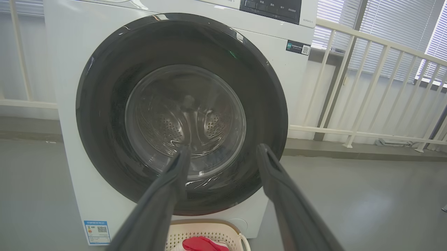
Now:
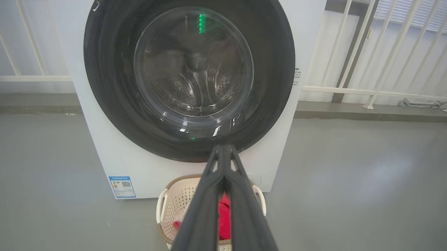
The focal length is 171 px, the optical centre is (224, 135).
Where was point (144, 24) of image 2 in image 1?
[140, 76]
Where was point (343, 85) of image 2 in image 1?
[324, 126]
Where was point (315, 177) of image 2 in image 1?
hidden
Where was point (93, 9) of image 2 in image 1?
[91, 58]
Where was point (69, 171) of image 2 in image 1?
[39, 208]
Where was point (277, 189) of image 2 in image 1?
[263, 235]
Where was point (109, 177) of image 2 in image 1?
[84, 222]
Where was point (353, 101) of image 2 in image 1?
[334, 140]
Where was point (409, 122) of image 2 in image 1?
[386, 161]
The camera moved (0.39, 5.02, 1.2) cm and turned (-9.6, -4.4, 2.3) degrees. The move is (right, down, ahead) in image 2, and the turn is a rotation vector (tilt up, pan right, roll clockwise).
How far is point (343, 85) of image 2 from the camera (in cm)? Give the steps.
Match in image 1: (324, 126)
Lens distortion: small
Without the rotation = (324, 126) rotated by (9.6, 4.4, -2.3) degrees = (344, 91)
Disparity in y = 91 - 85 = 6 px, too small to triangulate
Estimated depth ~ 166.6 cm
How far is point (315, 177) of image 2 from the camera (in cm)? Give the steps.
Match in image 1: hidden, so can't triangulate
Estimated depth ~ 84.2 cm
